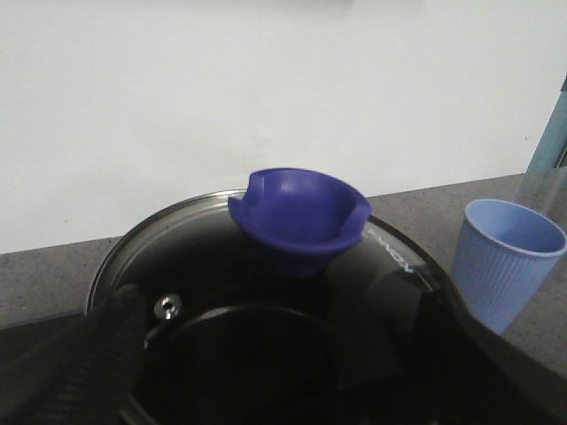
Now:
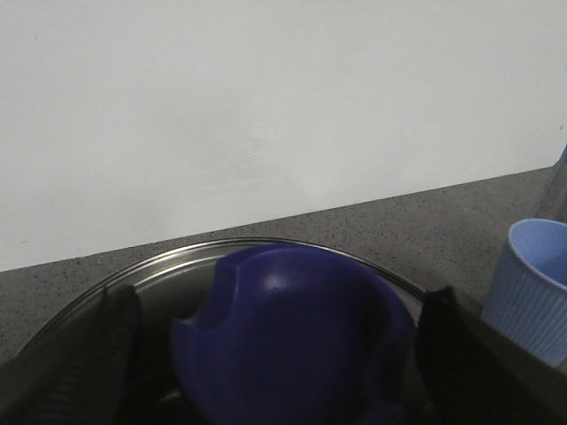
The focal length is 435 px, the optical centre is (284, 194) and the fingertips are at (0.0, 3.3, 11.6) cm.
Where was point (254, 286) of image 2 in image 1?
[273, 190]
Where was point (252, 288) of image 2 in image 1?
[272, 191]
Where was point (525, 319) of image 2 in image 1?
[480, 277]
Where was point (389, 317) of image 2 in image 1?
[356, 203]
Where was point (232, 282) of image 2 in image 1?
[260, 186]
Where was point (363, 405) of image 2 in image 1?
[335, 238]
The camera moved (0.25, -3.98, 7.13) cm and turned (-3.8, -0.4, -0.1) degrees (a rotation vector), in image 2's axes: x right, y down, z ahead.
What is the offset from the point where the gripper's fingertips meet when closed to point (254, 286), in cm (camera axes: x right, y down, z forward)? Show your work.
Match in image 1: (273, 190)
Lens distortion: small
Corrected for the turn = (273, 190) rotated by (3.8, 0.4, 0.1) degrees = (276, 161)
Disparity in y = 161 - 286 = -125 px
Pixels from centre = 161 - 194 = -33 px
Depth = (focal length * move down - pixels from centre * move ahead) / disparity = (435 * (-3.98) - (-33) * 7.13) / (-125) = (-1731.3 - (-235.29)) / (-125) = -1496.01 / (-125) = 12.0 cm
Right of the camera = (x - centre x) * depth / focal length = (254 - 284) * 12.0 / 435 = -0.8 cm
Down from the camera = (y - centre y) * depth / focal length = (286 - 194) * 12.0 / 435 = 2.5 cm
From the fingertips = (right, down, depth) - fingertips = (-0.8, 2.5, 12.0) - (0.0, 3.3, 11.6) = (-0.8, -0.8, 0.4) cm
Is that point where the fingertips would close? maybe
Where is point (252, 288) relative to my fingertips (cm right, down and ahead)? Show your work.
Match in image 1: (272, 191)
Lens distortion: small
Corrected for the turn = (272, 191) rotated by (3.8, 0.4, 0.1) degrees = (275, 162)
Disparity in y = 162 - 288 = -126 px
Pixels from centre = 162 - 194 = -32 px
Depth = (focal length * move down - pixels from centre * move ahead) / disparity = (435 * (-3.98) - (-32) * 7.13) / (-126) = (-1731.3 - (-228.16)) / (-126) = -1503.14 / (-126) = 11.9 cm
Right of the camera = (x - centre x) * depth / focal length = (252 - 284) * 11.9 / 435 = -0.9 cm
Down from the camera = (y - centre y) * depth / focal length = (288 - 194) * 11.9 / 435 = 2.6 cm
From the fingertips = (right, down, depth) - fingertips = (-0.9, 2.6, 11.9) - (0.0, 3.3, 11.6) = (-0.9, -0.7, 0.3) cm
Is that point where the fingertips would close? maybe
